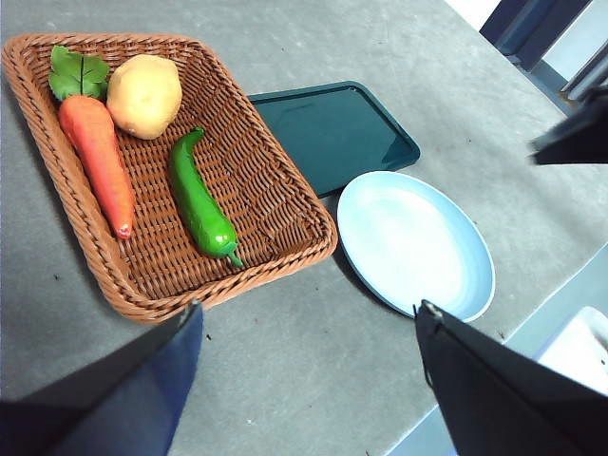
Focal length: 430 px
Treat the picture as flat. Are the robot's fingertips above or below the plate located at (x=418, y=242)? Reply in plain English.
In the picture, the robot's fingertips are below the plate located at (x=418, y=242).
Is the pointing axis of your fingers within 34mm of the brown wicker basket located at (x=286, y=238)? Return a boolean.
false
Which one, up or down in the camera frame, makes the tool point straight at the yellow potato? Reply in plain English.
From the wrist cam's viewpoint, getting the tool on the yellow potato means going up.
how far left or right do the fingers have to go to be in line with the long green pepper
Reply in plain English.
The left/right displacement of the long green pepper relative to the tool tip is 94mm to the left.
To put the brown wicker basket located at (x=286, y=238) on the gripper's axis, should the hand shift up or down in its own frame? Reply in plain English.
For pointing at the brown wicker basket located at (x=286, y=238), the required vertical shift in the gripper's frame is down.
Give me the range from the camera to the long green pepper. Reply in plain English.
Measured from the camera, the long green pepper is 366mm away.
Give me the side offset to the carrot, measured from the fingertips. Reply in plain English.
Measured sideways from the fingers, the position of the carrot is 174mm to the left.
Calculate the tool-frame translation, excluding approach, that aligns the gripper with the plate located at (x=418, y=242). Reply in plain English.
The in-plane displacement from the gripper axis to the plate located at (x=418, y=242) amounts to 126mm to the right and 122mm down.
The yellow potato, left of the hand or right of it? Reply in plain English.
Aligning the TCP with the yellow potato requires a shift to the left.
